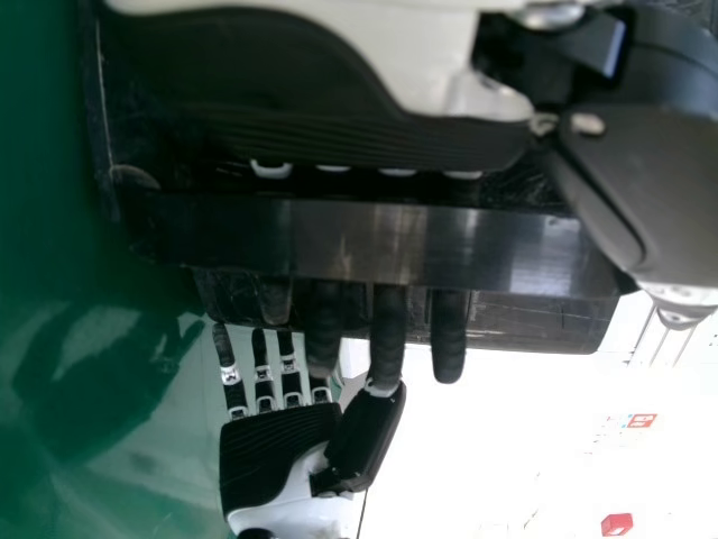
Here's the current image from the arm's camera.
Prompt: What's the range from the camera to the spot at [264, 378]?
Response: Around 10.1 inches.

